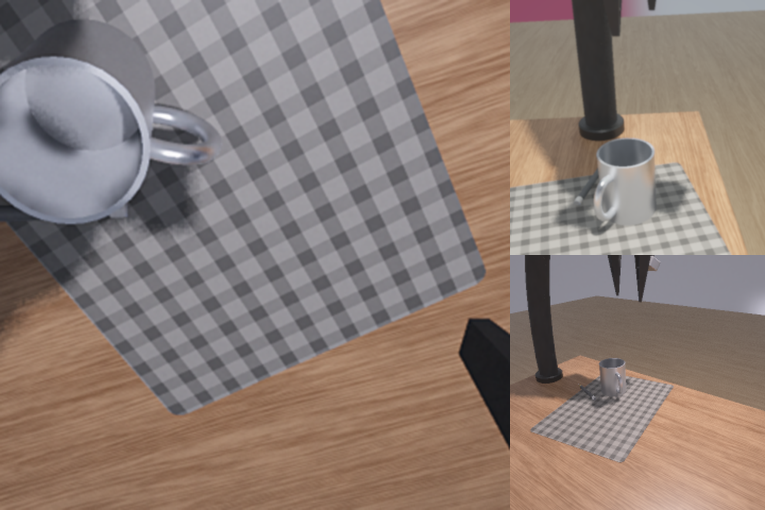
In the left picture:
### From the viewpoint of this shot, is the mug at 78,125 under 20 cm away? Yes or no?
no

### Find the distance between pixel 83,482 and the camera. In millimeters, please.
~502 mm

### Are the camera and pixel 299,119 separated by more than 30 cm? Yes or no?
yes

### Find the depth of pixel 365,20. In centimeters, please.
~33.1 cm

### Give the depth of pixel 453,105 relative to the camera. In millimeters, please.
~365 mm

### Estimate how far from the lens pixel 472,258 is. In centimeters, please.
~42.3 cm

